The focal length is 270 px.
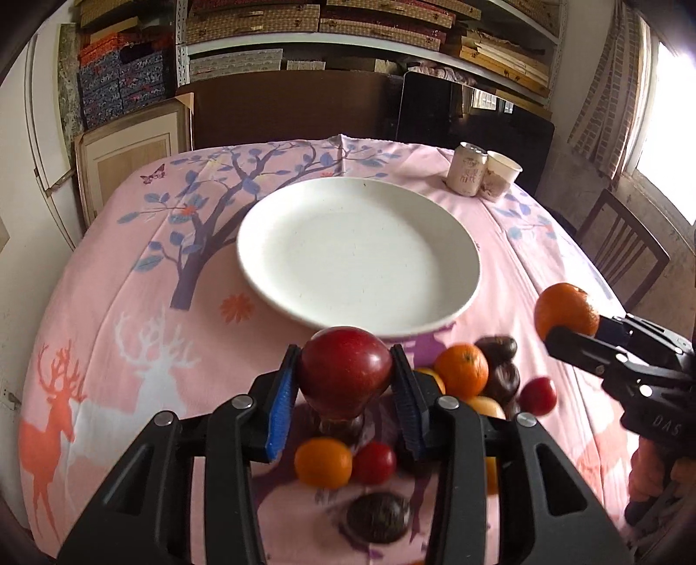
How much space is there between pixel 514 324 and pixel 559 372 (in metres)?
0.080

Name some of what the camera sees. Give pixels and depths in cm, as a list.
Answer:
- apple (343,369): 9.4 cm

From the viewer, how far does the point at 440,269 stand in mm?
283

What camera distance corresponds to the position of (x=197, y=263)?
263 millimetres

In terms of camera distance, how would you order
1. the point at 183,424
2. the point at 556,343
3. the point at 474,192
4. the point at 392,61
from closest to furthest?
the point at 183,424 < the point at 556,343 < the point at 474,192 < the point at 392,61

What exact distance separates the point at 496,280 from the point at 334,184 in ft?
0.811

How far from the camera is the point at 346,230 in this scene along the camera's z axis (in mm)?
316

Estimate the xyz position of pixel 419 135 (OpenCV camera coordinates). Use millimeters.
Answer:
(327, -654, 994)

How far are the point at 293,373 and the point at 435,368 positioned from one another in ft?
0.433

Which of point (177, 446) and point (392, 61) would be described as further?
point (392, 61)

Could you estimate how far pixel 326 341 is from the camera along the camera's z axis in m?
0.103

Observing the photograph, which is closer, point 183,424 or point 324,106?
point 183,424

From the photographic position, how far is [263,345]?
21.1 cm

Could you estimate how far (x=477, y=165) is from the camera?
38.7 cm

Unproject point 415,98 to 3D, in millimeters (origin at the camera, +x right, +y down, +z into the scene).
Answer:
(292, -772, 870)

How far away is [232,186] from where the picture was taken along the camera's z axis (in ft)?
1.224

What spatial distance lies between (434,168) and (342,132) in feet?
2.248

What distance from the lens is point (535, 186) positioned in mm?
1216
